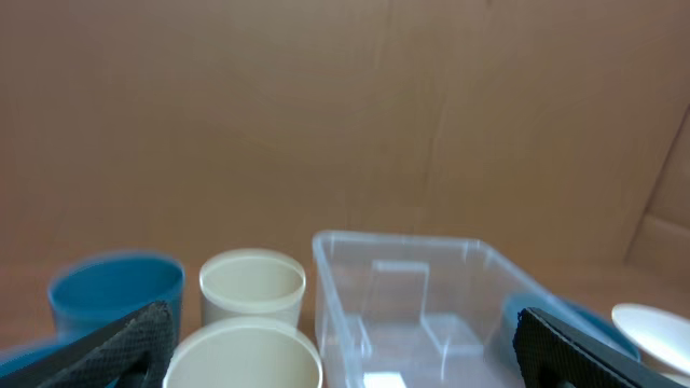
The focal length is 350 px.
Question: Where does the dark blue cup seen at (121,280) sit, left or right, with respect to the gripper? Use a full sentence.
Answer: Aligning the TCP with the dark blue cup seen at (121,280) requires a shift to the left.

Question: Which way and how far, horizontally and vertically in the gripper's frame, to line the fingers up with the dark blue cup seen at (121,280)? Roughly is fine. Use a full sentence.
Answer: To center the dark blue cup seen at (121,280) on the tool axis, the gripper moves 20 cm left and 13 cm down.

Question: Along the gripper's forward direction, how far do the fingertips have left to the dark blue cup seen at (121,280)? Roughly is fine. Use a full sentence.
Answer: Along where the gripper points, the separation between its tips and the dark blue cup seen at (121,280) is 17 cm.

